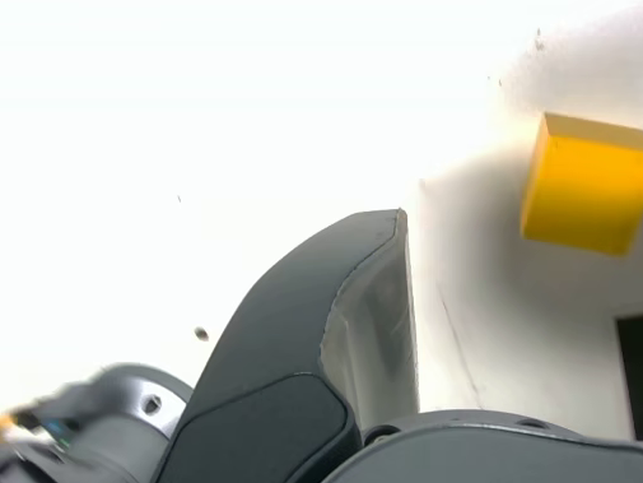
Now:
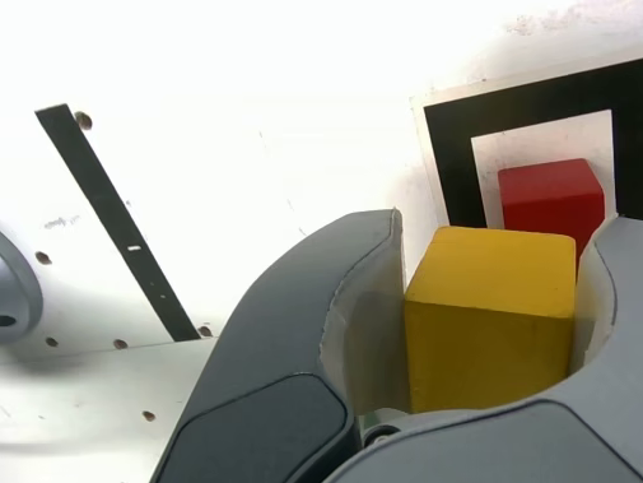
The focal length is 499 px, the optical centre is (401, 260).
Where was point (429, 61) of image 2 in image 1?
[625, 284]
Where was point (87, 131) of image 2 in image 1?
hidden
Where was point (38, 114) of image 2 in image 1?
hidden
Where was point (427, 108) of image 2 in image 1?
[618, 320]
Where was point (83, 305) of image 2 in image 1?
hidden
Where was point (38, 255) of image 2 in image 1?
hidden
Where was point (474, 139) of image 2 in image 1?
out of view
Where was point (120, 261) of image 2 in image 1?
hidden
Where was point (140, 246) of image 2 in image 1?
hidden
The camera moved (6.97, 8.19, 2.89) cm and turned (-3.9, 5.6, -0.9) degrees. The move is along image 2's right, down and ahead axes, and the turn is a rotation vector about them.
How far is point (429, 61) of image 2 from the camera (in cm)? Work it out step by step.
Match in image 1: (625, 284)
Lens distortion: small
Without the rotation = (625, 284) rotated by (3.9, -5.6, 0.9) degrees = (568, 253)
Parallax in y = 253 − 61 = 192 px
Pixels from centre = 253 − 260 = -7 px
Depth = (focal length × move down − pixels from centre × move ahead) / parallax = (499 × 8.19 − (-7) × 2.89) / 192 = (4086.81 − (-20.23)) / 192 = 4107.04 / 192 = 21.4 cm
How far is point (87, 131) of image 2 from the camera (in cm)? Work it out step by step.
Match in image 1: hidden, so can't triangulate
Depth by eye ≈ 24.9 cm
